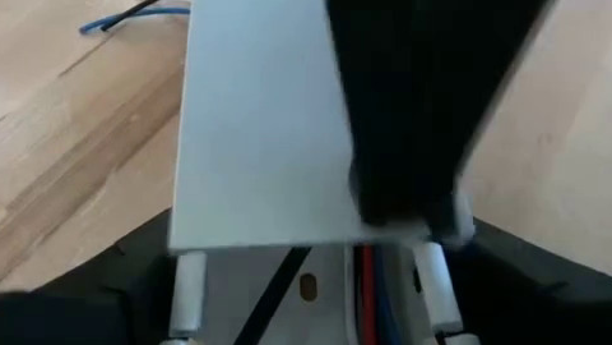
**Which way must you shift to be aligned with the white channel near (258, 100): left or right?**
left

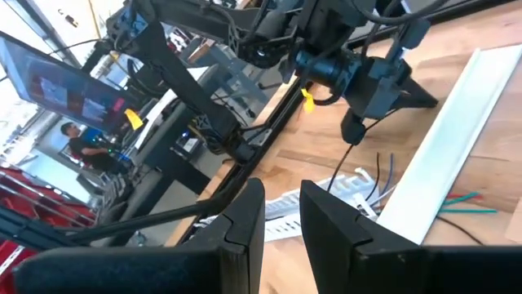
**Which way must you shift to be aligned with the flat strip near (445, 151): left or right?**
right

